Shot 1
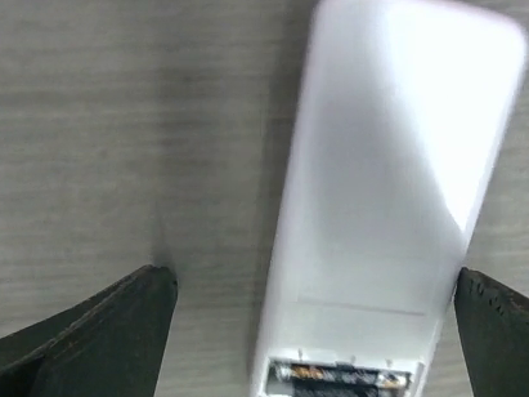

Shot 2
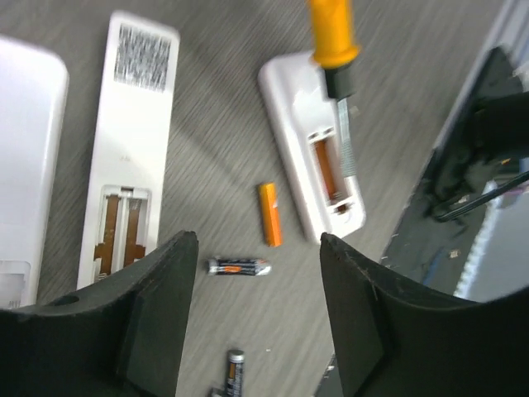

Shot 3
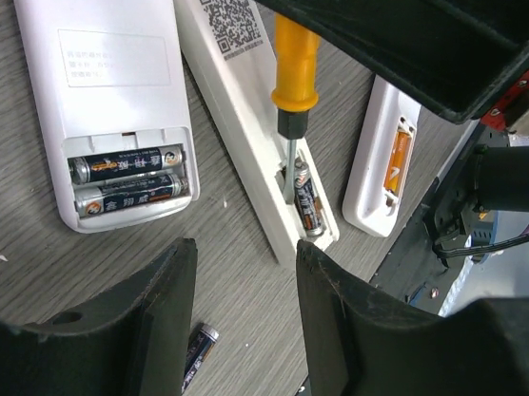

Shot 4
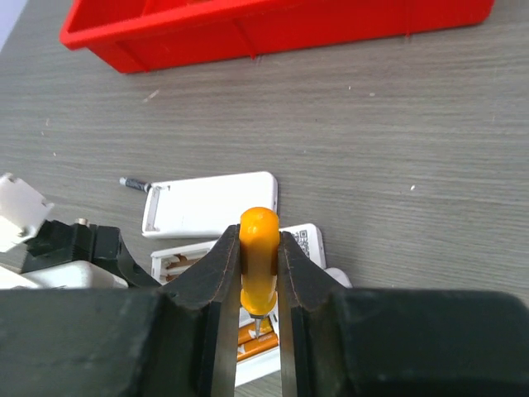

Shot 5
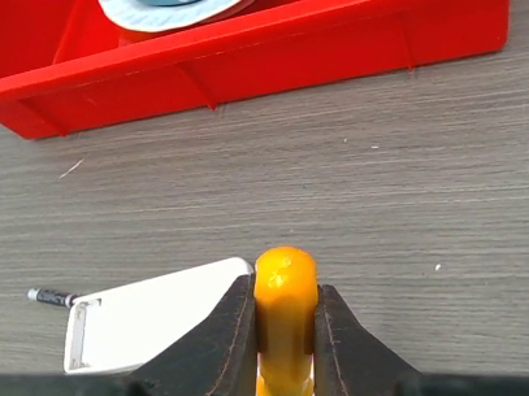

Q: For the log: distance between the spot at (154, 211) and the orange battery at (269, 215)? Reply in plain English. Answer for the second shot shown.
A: approx 7.7 cm
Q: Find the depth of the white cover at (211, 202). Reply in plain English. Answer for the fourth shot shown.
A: Looks like 28.0 cm.
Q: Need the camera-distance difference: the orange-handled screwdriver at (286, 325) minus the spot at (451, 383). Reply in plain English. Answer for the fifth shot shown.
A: Just about 8.6 cm.
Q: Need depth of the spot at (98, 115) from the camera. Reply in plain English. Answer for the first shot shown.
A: Close to 14.0 cm.
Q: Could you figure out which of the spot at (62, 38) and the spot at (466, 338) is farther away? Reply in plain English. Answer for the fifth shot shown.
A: The more distant is the spot at (62, 38).
